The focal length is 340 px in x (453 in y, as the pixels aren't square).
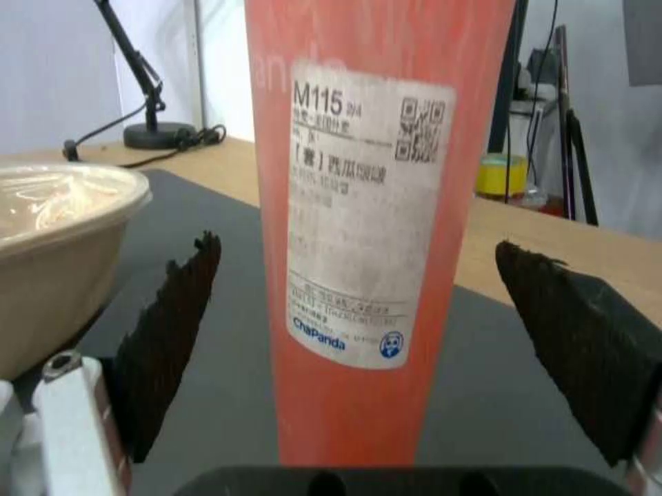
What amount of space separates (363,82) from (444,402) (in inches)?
6.70

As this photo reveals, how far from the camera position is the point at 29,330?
0.171 m

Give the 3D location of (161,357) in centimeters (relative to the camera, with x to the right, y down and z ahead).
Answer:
(-4.4, 2.1, 8.6)

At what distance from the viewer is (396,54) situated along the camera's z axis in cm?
6.4

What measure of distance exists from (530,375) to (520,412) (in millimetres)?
32

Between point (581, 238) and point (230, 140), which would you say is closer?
point (581, 238)

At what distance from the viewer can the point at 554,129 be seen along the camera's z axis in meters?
2.141

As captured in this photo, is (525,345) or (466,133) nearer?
(466,133)

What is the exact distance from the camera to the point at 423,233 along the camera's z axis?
81 millimetres

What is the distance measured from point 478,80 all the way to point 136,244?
35.1cm

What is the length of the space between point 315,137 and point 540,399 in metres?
0.200

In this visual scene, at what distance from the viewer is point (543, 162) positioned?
87.21 inches

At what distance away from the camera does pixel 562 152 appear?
6.590 ft

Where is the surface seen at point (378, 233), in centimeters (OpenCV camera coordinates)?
(1.1, -0.2, 7.7)

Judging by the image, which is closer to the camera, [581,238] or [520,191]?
[581,238]

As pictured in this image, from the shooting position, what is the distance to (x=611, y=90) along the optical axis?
2.036m

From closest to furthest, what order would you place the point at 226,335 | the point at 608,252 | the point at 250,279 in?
the point at 226,335
the point at 250,279
the point at 608,252

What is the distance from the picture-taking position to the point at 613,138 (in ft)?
6.814

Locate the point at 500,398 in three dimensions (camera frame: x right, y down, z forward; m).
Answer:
(0.102, 0.068, 0.199)

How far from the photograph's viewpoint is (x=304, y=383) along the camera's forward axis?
0.336ft

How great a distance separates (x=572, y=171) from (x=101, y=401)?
8.178 feet

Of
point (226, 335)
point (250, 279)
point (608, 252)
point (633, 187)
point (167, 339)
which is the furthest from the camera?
point (633, 187)

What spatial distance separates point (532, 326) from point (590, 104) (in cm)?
265.5
